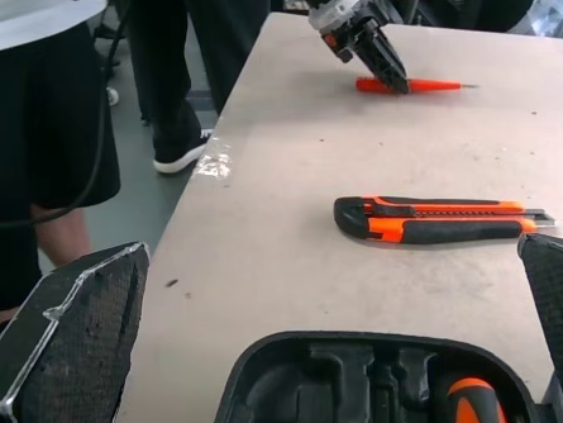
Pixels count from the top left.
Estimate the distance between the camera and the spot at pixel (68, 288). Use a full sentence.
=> The distance from the camera to the spot at pixel (68, 288) is 7.3 centimetres.
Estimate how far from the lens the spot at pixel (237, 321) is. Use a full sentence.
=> The spot at pixel (237, 321) appears at a camera distance of 28.8 centimetres.
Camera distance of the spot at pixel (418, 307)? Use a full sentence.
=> The distance from the camera to the spot at pixel (418, 307) is 29.0 centimetres.
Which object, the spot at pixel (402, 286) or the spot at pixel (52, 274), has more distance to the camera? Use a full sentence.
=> Comparing the spot at pixel (52, 274) and the spot at pixel (402, 286), the more distant object is the spot at pixel (402, 286).
